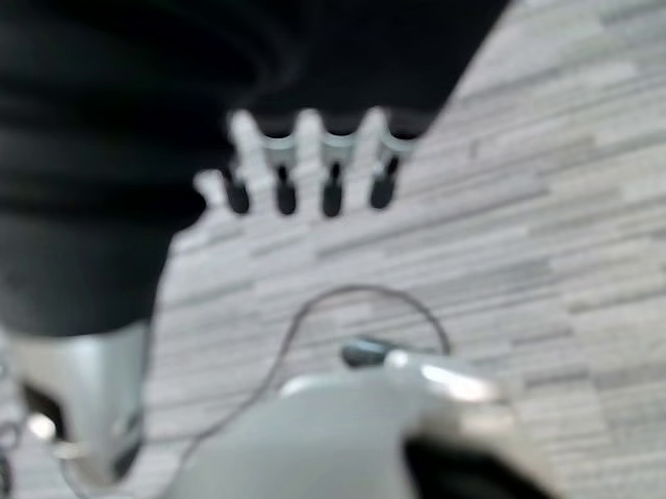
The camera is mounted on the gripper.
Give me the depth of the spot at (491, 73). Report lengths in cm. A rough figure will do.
Around 62 cm.
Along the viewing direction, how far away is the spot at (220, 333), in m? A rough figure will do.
It's 0.76 m away.
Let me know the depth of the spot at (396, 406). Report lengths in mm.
160 mm or so.
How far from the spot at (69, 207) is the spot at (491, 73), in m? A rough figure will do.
0.75 m
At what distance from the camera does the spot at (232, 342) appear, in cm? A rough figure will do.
The camera is 75 cm from the spot at (232, 342).
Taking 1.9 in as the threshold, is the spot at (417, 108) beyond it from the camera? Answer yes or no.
Yes
